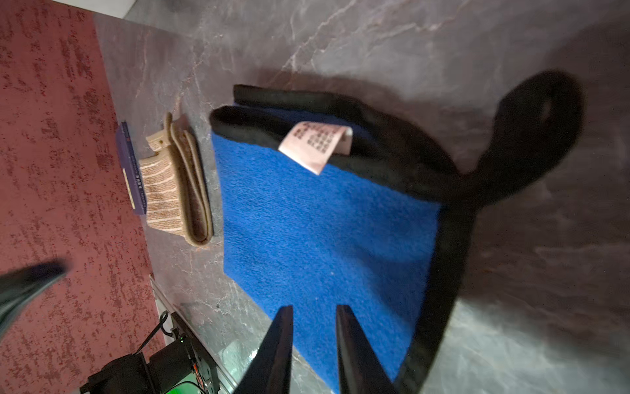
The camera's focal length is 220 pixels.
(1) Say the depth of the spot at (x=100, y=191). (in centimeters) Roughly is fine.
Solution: Approx. 55 centimeters.
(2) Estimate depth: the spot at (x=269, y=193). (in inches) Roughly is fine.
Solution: Approx. 6 inches.
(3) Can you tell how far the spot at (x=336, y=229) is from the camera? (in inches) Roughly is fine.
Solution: Approx. 5 inches.
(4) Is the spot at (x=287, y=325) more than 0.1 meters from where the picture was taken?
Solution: No.
